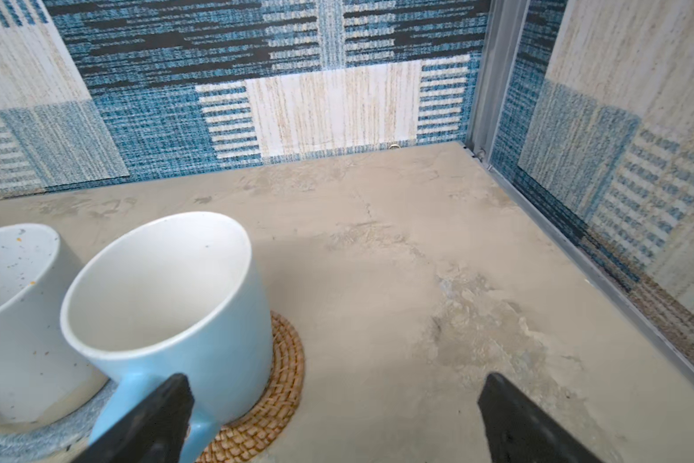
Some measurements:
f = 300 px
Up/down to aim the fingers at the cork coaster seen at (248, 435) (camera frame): down
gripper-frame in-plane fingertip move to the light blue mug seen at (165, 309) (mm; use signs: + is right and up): [-104, -41]
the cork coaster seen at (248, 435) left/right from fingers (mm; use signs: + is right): -52
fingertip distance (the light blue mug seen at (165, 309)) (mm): 140
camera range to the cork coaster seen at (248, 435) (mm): 182
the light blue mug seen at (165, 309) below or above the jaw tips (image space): above
